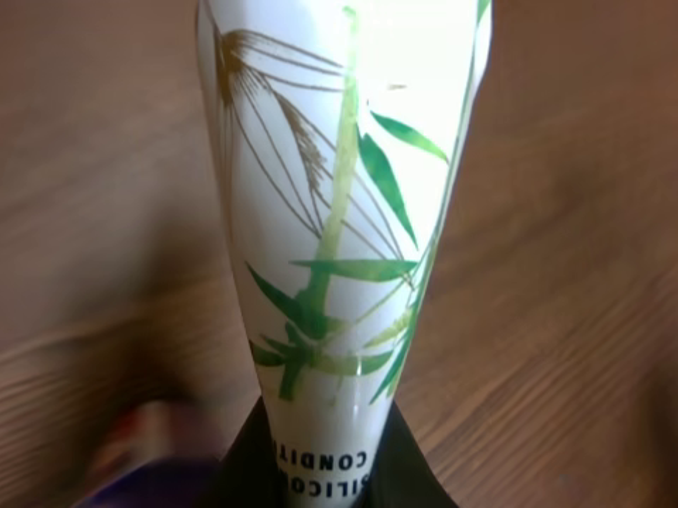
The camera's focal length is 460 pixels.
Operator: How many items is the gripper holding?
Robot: The gripper is holding one item.
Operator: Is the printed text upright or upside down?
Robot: The printed text is upside down.
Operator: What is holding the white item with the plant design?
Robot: Gripper
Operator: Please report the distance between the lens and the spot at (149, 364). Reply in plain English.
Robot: Maybe 26.5 centimetres.
